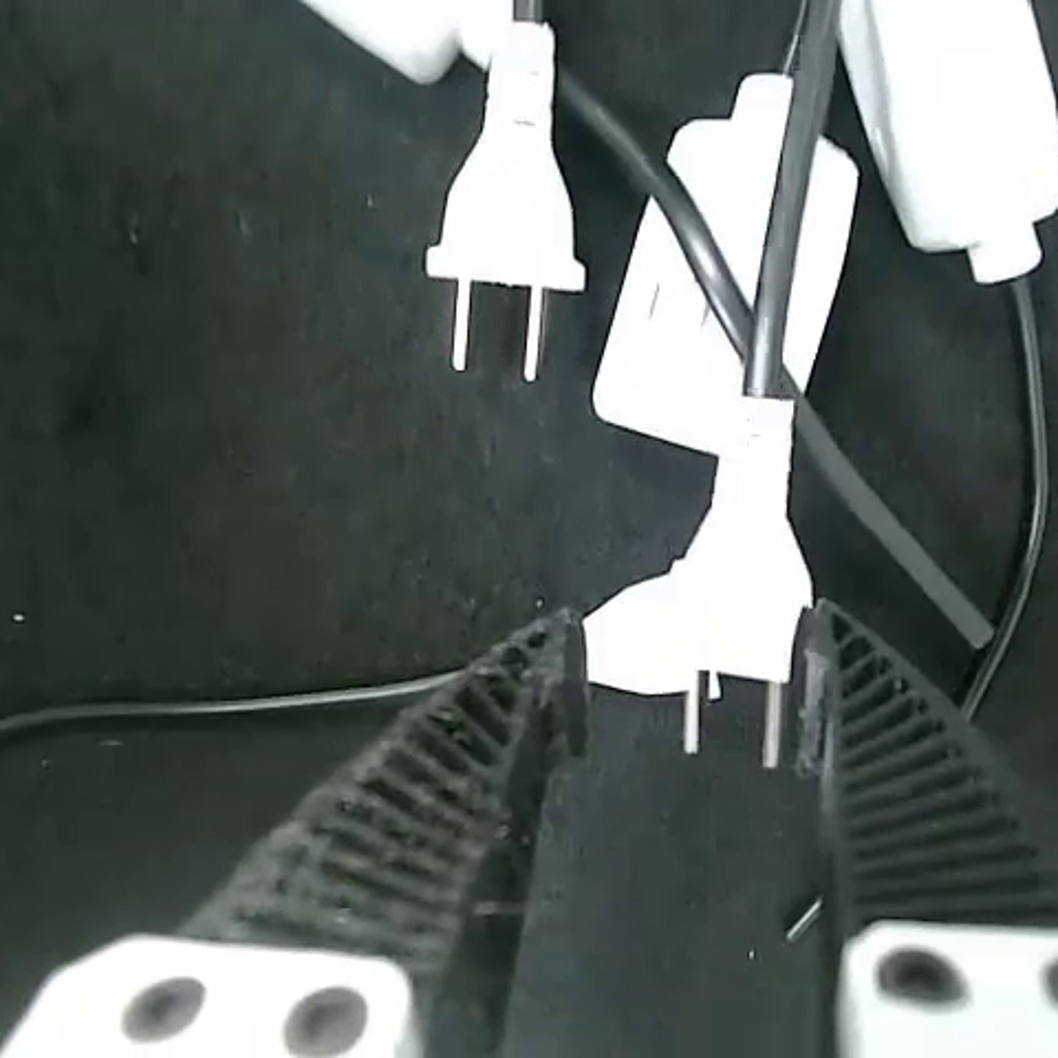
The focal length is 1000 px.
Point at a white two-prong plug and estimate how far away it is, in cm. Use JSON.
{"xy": [508, 221], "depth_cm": 15.3}
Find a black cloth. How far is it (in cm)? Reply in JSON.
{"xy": [243, 486], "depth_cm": 17.7}
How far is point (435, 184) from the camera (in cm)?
17.1
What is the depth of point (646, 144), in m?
0.17
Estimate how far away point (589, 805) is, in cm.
18.5
